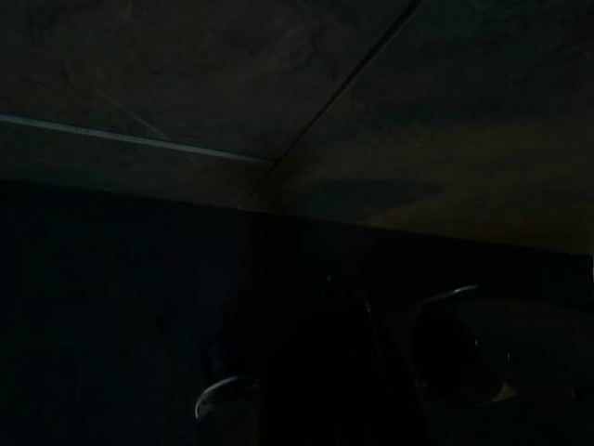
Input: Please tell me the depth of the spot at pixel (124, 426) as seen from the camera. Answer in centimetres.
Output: 57.3 cm.
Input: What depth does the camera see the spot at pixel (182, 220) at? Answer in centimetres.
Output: 63.9 cm.
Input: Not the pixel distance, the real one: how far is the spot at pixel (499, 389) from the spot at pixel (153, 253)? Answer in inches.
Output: 20.9 in.
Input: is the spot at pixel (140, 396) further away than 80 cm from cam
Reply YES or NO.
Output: NO.
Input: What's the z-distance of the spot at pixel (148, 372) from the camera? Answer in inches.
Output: 23.7 in.
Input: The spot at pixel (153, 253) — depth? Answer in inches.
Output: 24.5 in.
